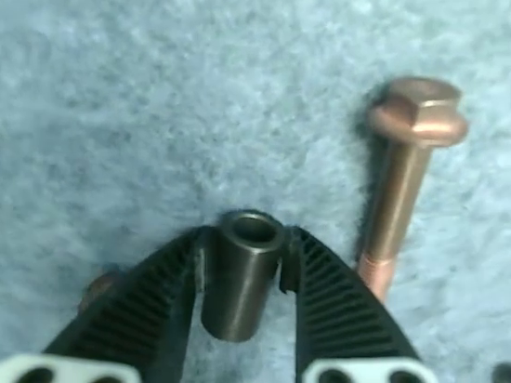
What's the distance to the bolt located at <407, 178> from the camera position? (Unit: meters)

It's roughly 0.096 m from the lens.

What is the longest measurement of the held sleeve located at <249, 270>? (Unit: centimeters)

close to 3.8 cm

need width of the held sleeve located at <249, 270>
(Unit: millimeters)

I'd estimate 20 mm.

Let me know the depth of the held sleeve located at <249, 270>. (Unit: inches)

It's 4.2 in away.

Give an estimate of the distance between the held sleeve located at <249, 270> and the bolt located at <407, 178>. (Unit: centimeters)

I get 4.5 cm.

